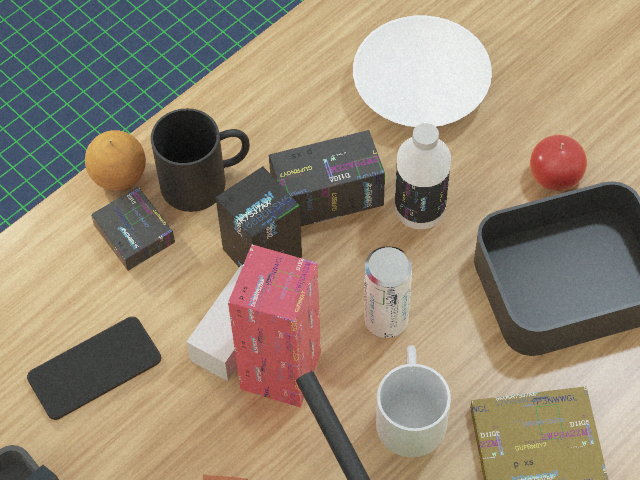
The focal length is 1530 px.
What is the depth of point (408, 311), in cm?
179.0
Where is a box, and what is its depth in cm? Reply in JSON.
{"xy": [331, 176], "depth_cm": 184.2}
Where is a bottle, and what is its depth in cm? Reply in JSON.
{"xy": [422, 178], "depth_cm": 179.1}
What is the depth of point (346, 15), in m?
2.061
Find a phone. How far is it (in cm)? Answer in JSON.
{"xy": [93, 367], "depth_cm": 179.2}
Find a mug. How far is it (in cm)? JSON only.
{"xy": [188, 145], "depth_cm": 192.2}
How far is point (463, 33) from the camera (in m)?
1.999
